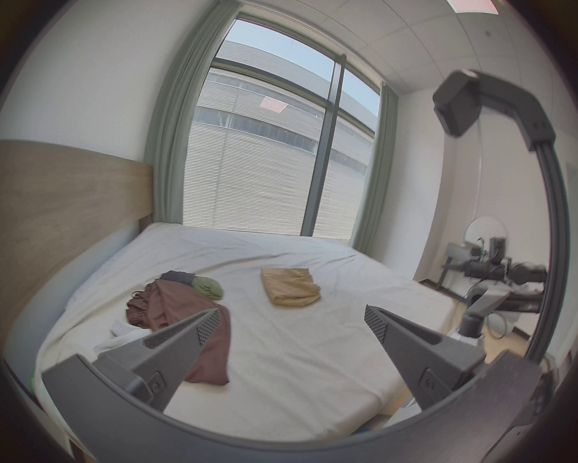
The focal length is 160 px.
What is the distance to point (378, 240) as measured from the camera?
83.22 inches

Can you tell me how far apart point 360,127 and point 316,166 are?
997 millimetres

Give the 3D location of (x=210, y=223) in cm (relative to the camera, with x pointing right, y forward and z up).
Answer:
(-76.6, 141.7, 8.3)

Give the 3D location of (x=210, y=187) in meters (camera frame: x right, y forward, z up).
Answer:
(-0.733, 1.341, 0.411)

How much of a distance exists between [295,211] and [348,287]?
1185mm

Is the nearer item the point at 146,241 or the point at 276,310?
the point at 276,310

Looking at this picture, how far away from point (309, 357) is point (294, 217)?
1558mm

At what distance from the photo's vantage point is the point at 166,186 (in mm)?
1049

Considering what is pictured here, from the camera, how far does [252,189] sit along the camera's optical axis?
60.08 inches

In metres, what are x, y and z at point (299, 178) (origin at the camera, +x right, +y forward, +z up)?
(0.118, 1.728, 0.603)

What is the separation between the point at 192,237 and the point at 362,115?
2575 millimetres

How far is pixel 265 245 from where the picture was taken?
1206 millimetres

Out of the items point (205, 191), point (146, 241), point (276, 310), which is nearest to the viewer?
point (276, 310)

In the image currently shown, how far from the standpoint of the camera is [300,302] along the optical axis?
0.59m

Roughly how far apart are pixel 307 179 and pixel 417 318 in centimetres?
164.6

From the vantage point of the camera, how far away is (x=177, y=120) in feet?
2.96

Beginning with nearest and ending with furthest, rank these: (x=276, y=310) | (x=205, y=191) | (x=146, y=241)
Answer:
(x=276, y=310)
(x=146, y=241)
(x=205, y=191)

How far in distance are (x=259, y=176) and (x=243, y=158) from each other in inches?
9.79

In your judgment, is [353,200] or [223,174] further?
[353,200]

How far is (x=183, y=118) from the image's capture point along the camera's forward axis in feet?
3.00

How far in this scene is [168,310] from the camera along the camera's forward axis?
1.045ft

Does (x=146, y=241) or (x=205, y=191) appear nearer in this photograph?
(x=146, y=241)

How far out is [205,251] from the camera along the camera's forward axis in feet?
2.78
